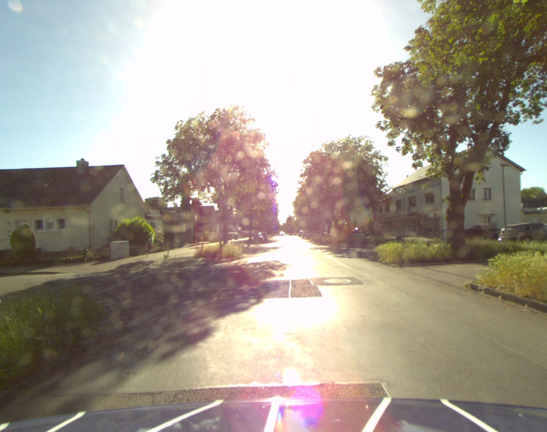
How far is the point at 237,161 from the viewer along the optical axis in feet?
71.8

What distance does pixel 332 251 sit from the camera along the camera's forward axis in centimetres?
2322

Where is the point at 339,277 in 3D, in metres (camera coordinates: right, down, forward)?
(2.27, 2.11, 11.03)

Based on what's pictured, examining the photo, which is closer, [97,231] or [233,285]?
[233,285]

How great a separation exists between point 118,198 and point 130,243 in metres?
4.31

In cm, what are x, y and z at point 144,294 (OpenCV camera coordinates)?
(-367, 225, 925)

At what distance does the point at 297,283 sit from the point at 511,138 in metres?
9.56

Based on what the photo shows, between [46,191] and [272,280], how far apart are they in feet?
67.4

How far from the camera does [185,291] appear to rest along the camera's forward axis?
30.1 feet

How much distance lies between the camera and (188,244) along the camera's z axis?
3393cm

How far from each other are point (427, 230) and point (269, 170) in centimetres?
2608

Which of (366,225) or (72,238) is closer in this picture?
(72,238)

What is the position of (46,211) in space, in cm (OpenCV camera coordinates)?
(-1511, -26, 2197)

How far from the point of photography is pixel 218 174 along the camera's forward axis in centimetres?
2276

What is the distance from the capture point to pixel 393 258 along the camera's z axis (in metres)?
13.5

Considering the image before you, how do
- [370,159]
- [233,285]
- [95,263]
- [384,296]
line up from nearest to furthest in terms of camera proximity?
[384,296] → [233,285] → [95,263] → [370,159]

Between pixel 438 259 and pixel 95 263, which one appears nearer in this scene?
pixel 438 259

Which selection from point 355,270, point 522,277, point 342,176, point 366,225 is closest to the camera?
point 522,277

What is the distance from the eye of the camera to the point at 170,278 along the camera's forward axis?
1207 cm

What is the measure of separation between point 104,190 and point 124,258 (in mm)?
6122

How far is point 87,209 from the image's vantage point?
22635 millimetres

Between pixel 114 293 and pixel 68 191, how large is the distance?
1667cm

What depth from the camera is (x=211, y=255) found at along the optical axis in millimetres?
20665
